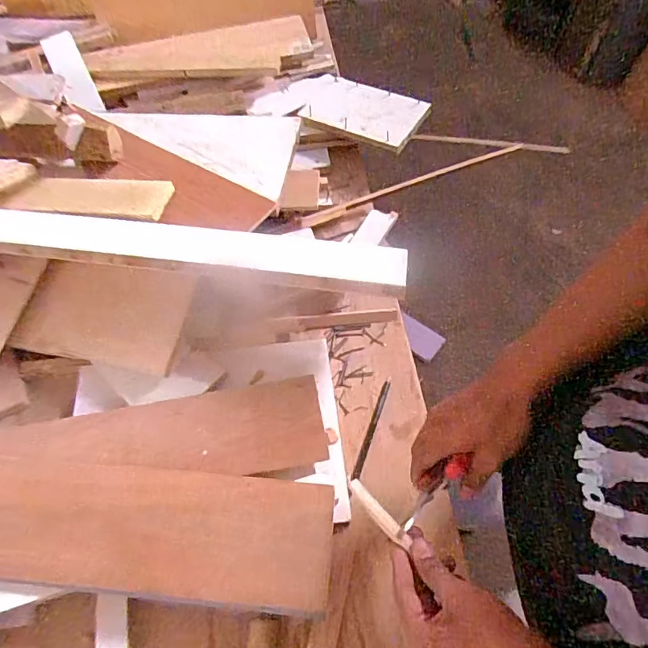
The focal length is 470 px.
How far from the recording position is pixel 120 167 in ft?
2.447

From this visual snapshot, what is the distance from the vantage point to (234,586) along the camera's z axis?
1.570 feet

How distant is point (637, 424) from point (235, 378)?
0.456 m

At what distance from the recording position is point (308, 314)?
70.5 centimetres

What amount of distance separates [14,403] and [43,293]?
0.151m

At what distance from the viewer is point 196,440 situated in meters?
0.555

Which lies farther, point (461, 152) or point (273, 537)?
point (461, 152)

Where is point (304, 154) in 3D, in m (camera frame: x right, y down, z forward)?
(-0.036, -0.308, 0.862)

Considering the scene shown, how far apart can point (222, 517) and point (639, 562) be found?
0.380 metres

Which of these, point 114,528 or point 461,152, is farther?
point 461,152

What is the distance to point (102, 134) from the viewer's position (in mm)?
758

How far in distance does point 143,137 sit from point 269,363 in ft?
1.515

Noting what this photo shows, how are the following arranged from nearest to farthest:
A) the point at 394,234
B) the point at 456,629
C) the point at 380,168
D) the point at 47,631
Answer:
the point at 456,629
the point at 47,631
the point at 394,234
the point at 380,168

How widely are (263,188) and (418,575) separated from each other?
1.827ft

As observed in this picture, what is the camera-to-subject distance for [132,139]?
787mm

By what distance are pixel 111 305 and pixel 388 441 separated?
1.302 feet

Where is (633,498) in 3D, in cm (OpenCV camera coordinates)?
(21.5, 12.1, 33.2)

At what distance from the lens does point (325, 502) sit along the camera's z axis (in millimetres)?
530

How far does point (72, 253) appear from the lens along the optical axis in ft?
1.951

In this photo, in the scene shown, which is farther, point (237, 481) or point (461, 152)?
point (461, 152)

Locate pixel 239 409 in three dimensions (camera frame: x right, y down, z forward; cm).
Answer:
(-10.3, 10.4, 57.7)

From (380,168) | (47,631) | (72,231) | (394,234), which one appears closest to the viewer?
(47,631)

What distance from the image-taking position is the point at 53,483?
1.729 feet
